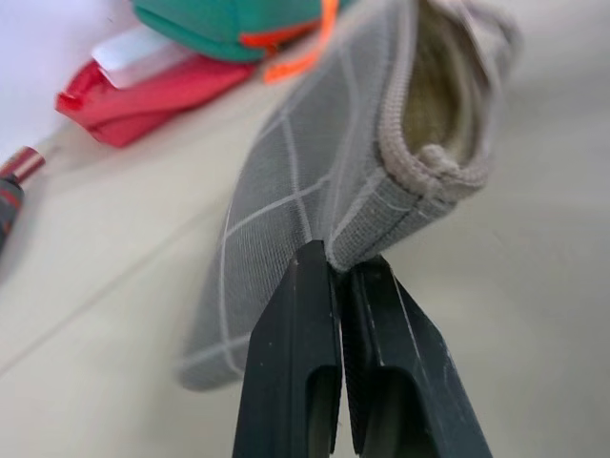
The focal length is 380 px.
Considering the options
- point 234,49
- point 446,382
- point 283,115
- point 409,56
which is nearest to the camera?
point 446,382

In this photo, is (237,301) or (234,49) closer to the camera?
(237,301)

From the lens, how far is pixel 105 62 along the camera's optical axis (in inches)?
14.31

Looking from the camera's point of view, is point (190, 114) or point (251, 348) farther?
point (190, 114)

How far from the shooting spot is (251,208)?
14.2 cm

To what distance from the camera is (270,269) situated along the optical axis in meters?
0.118

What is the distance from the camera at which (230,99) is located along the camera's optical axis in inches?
14.12

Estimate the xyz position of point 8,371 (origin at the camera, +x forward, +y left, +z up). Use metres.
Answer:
(0.235, 0.188, -0.090)

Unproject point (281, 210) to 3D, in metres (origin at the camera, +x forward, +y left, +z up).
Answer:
(0.130, 0.008, 0.007)

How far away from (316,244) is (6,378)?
0.847 feet

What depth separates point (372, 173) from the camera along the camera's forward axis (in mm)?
61

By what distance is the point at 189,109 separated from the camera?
379 mm

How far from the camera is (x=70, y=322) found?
24.7 cm

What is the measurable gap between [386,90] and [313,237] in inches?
2.00

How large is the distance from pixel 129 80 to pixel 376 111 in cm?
37.5

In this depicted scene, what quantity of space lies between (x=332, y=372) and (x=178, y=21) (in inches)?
14.91

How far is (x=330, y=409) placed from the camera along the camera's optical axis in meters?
0.061

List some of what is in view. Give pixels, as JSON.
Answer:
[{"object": "fabric", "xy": [315, 161]}]
